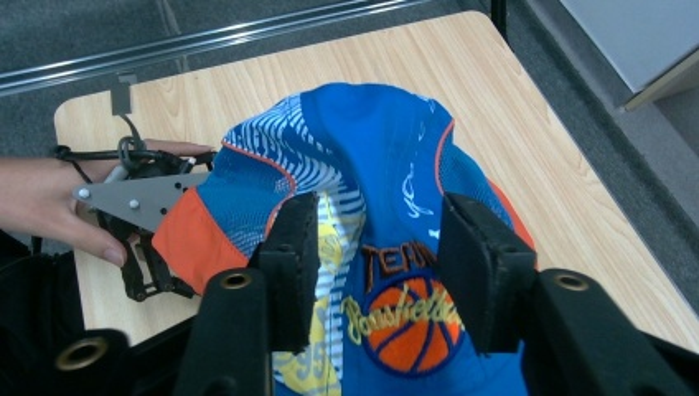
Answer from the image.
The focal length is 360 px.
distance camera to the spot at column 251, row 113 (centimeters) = 43.5
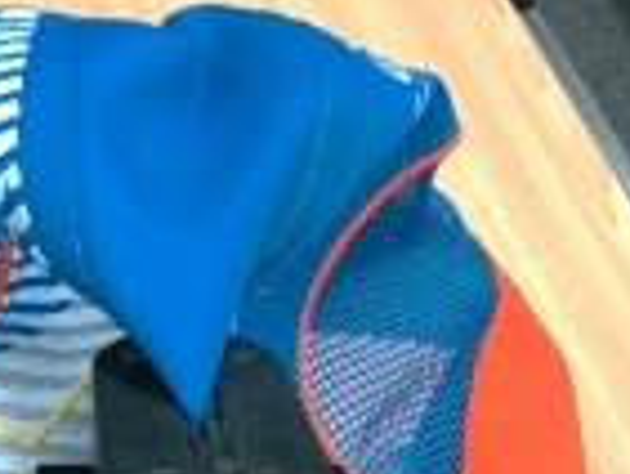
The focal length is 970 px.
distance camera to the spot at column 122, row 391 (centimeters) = 9.9
